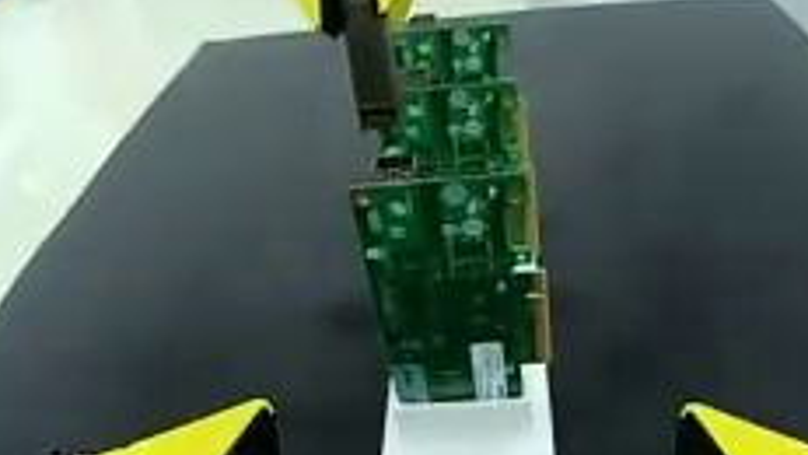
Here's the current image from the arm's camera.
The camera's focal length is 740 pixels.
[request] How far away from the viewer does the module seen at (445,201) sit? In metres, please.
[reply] around 0.263 metres
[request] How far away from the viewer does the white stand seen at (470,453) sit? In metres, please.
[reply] around 0.321 metres
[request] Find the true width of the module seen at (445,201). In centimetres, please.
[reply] around 6.5 centimetres
